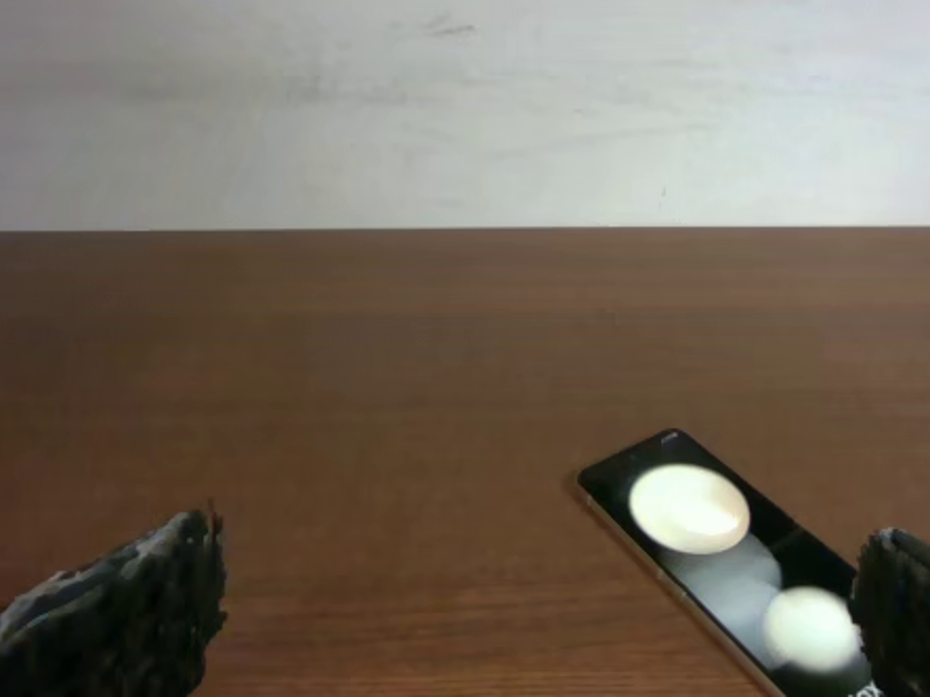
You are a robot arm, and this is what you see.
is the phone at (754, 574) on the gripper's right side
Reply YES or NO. YES.
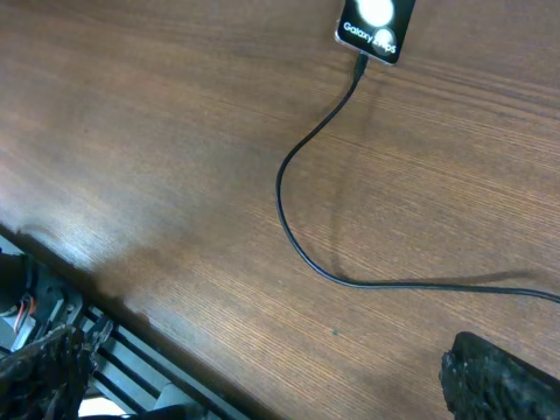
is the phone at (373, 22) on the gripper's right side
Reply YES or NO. YES.
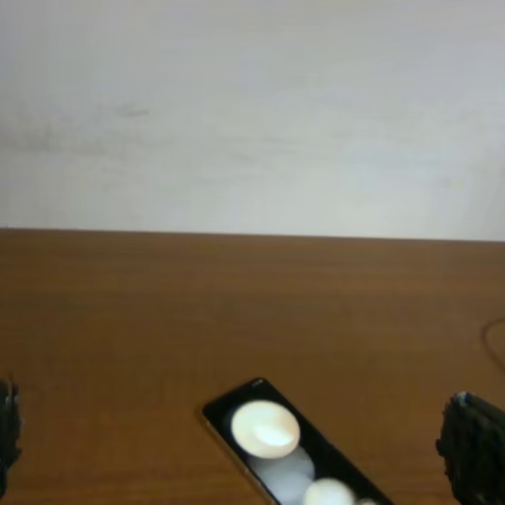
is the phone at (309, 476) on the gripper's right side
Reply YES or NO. YES.
